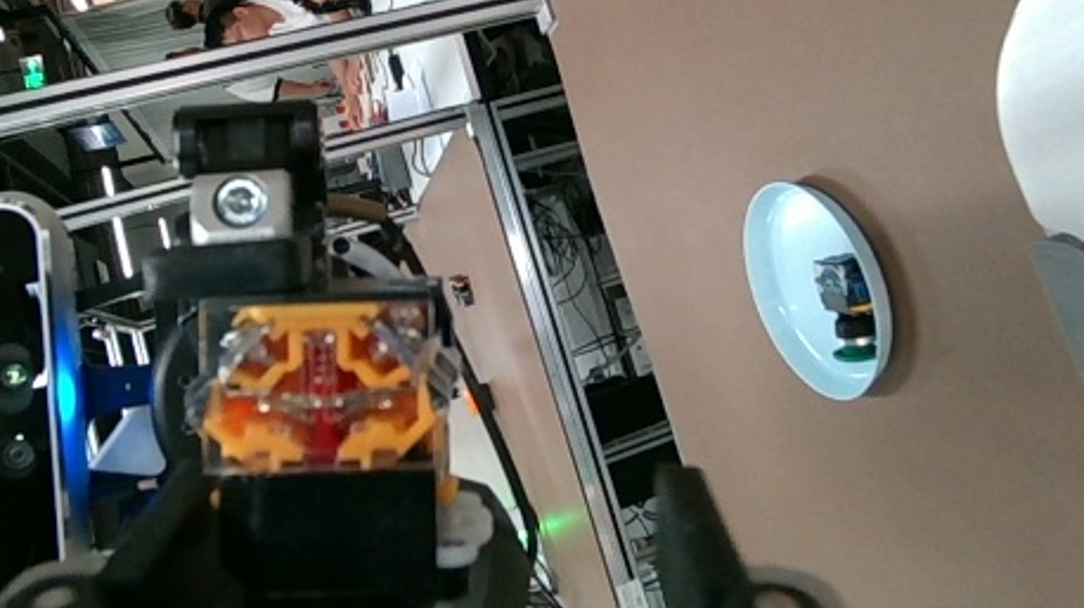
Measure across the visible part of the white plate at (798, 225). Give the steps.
True span ≈ 18.1 cm
Edges: (783, 182), (854, 396)
Apparent span = √((854 - 783)² + (396 - 182)²) = 225 px
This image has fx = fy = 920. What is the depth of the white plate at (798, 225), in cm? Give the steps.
Distance = focal length × true span / apparent span = 920 × 18.1 / 225 = 74.0 cm
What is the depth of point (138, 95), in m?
1.158
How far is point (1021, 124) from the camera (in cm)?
32.0
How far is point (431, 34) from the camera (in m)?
1.267
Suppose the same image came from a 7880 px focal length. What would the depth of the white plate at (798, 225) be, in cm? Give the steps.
Distance = focal length × true span / apparent span = 7880 × 18.1 / 225 = 633.9 cm
